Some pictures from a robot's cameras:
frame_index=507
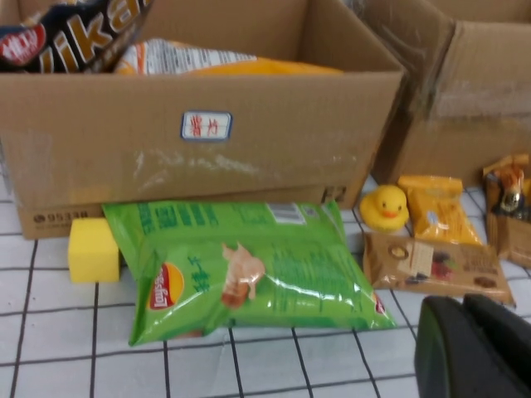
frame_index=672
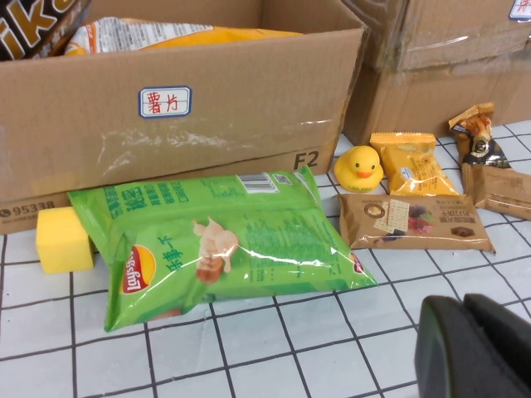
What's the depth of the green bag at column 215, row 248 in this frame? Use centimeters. 34.1 cm
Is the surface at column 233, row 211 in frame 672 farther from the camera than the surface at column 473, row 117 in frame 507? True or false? False
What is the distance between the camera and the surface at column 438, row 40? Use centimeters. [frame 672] 44.7 cm
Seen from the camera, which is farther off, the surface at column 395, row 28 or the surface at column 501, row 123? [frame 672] The surface at column 501, row 123
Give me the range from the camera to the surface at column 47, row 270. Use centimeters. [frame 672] 38.3 cm
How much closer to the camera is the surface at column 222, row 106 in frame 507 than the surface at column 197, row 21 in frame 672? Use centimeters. 18.8 cm
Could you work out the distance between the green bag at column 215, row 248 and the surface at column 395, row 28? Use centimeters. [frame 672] 24.5 cm
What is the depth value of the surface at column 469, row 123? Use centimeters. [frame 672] 53.2 cm
